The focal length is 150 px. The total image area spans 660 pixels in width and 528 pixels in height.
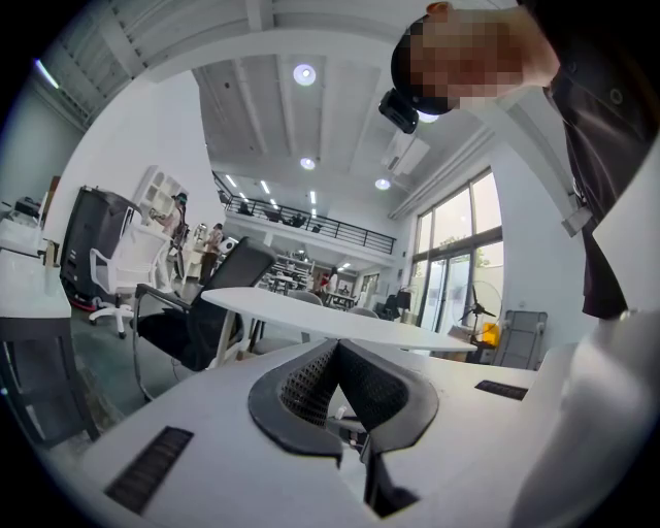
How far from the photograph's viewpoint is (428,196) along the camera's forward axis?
434.5cm

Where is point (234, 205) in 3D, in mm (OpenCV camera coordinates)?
(-4278, -2489, 5867)

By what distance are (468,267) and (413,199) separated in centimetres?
305.9

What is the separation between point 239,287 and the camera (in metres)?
0.724

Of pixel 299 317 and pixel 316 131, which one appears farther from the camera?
pixel 316 131

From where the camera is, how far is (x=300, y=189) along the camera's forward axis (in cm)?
587.1

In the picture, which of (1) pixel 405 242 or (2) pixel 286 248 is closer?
(1) pixel 405 242

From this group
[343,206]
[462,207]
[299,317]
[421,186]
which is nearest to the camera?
[299,317]

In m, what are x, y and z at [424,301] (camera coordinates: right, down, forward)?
(2.613, 1.114, 4.028)

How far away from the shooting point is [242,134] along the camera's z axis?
4.460 m

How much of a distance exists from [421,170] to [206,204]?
6.449m

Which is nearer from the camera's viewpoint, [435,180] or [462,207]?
[462,207]

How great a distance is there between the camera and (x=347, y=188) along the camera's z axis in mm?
5960

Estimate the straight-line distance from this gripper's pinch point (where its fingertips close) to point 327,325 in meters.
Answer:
0.449

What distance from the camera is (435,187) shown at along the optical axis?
13.089 feet

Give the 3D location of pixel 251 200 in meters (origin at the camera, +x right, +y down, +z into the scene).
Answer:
(-3.353, -2.553, 5.672)

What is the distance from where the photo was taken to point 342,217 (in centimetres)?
607.4

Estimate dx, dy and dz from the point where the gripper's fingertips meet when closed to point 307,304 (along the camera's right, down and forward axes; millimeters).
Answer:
(-159, 195, 787)

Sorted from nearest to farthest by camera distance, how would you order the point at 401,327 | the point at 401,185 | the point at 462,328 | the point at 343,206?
the point at 401,327 < the point at 462,328 < the point at 401,185 < the point at 343,206

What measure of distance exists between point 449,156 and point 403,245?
331.2 centimetres

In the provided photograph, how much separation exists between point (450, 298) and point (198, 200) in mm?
6342

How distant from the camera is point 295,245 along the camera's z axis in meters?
6.223

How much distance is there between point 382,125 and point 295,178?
146.78 inches

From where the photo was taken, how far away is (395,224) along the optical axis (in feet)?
20.418

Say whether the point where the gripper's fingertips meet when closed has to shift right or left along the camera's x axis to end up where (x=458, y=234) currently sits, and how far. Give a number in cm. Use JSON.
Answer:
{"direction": "right", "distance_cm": 318.9}

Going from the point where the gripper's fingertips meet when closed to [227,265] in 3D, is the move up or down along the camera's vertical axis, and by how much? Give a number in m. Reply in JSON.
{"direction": "up", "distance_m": 0.044}

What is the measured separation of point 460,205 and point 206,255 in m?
6.621
